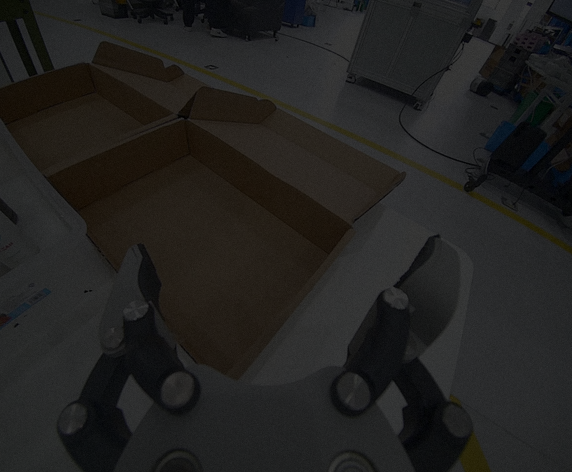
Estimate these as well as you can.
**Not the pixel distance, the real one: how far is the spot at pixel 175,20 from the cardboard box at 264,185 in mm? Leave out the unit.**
4773

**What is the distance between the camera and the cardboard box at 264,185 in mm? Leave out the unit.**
355

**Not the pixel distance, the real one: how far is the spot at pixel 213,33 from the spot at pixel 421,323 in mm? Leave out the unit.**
4345

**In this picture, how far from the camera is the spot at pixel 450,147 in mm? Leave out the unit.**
2080

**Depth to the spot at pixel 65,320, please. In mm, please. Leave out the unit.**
240

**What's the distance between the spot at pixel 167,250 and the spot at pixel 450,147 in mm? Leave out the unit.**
2554

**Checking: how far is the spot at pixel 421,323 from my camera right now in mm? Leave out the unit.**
86

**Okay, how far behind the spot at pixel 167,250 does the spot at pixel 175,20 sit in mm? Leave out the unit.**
3028

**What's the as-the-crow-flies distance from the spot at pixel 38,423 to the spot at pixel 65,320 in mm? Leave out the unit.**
98

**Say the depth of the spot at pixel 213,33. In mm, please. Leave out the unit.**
3110

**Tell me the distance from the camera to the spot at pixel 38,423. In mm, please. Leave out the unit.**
186

